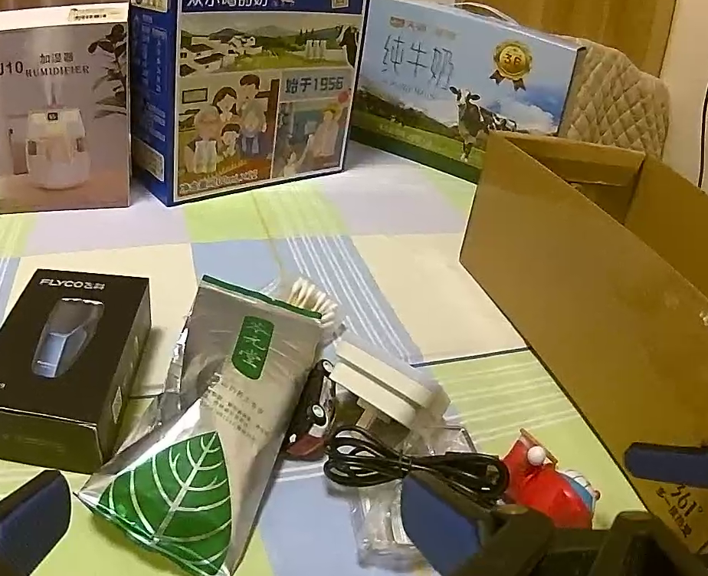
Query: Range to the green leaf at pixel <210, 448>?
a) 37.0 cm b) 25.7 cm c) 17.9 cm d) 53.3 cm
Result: b) 25.7 cm
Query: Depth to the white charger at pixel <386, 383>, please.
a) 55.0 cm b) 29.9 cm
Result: b) 29.9 cm
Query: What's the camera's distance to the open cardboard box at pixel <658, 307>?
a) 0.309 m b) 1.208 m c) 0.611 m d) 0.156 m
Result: a) 0.309 m
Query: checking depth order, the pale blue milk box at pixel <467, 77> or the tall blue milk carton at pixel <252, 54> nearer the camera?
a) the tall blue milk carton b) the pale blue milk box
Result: a) the tall blue milk carton
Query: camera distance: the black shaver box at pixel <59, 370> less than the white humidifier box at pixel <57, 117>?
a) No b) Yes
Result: b) Yes
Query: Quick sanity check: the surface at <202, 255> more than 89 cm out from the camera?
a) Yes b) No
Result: b) No
